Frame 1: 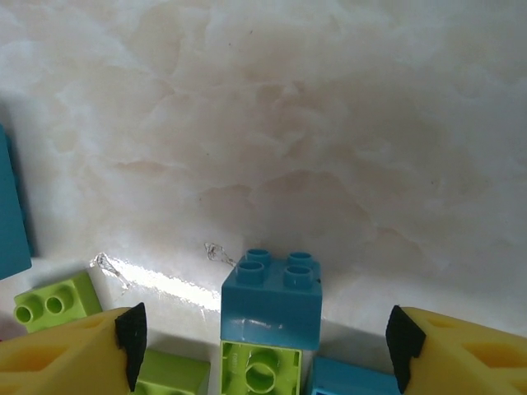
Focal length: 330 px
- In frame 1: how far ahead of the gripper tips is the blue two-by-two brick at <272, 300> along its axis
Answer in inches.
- 0.3 inches.
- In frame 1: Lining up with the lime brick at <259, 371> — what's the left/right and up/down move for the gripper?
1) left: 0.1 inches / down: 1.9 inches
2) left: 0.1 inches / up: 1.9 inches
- 1) left: 0.1 inches / down: 1.9 inches
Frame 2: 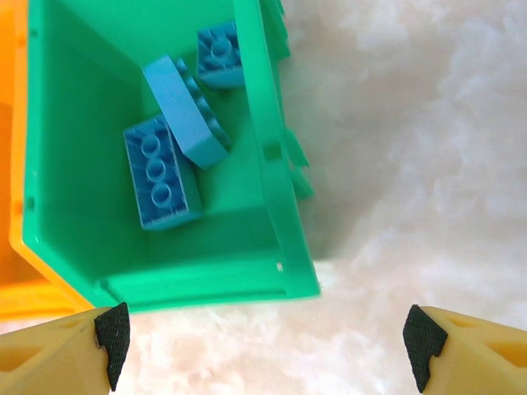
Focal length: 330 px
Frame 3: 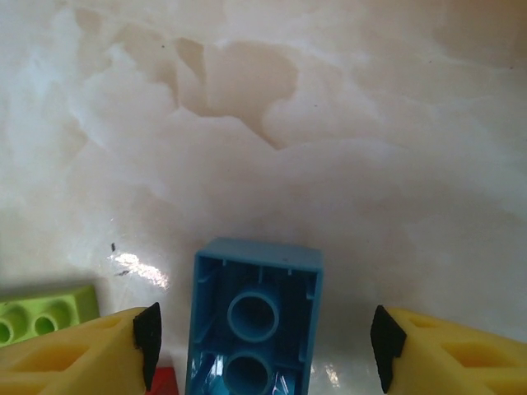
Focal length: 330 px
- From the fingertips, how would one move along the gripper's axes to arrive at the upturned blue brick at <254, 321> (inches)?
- Left: 0.1 inches / up: 0.2 inches / back: 0.2 inches.
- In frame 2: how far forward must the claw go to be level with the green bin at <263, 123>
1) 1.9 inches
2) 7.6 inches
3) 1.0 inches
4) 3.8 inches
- 1) 1.9 inches
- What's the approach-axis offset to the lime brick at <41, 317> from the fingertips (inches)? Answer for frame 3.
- 0.3 inches.
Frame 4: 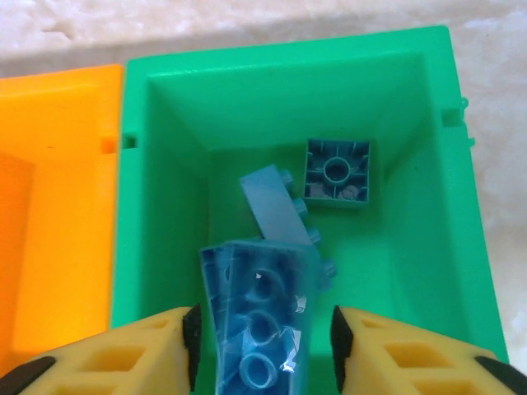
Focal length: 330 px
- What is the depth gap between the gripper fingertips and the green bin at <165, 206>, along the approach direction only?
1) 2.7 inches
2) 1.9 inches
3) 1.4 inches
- 2) 1.9 inches
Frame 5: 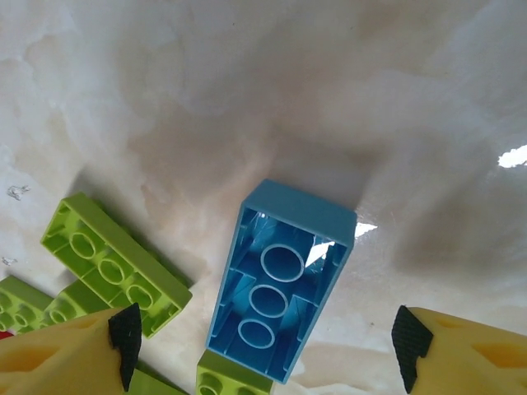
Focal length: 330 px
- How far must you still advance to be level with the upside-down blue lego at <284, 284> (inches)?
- 0.6 inches.
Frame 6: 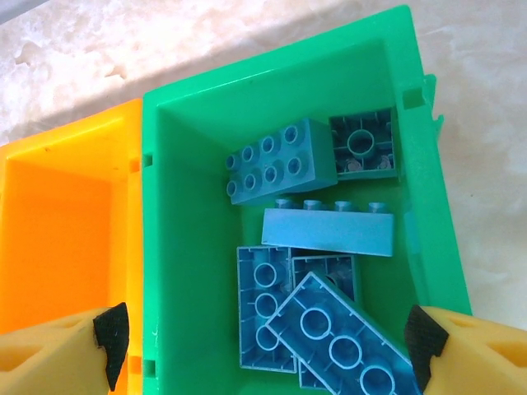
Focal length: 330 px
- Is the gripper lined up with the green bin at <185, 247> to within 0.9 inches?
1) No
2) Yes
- 1) No
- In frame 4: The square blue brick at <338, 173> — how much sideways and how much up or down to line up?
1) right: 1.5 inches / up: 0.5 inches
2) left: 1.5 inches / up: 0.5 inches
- 1) right: 1.5 inches / up: 0.5 inches
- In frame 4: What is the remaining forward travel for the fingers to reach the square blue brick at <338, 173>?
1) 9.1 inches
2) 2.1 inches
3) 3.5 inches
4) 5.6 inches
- 3) 3.5 inches
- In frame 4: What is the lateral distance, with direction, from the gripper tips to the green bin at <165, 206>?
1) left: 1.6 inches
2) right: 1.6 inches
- 1) left: 1.6 inches
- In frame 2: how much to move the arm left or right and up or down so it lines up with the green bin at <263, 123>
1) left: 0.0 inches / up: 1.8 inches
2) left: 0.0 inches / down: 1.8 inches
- 1) left: 0.0 inches / up: 1.8 inches
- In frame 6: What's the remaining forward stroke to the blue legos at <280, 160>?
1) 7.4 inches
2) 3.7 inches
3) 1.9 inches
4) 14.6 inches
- 2) 3.7 inches
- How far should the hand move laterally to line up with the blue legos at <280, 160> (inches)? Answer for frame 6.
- Right: 0.3 inches.
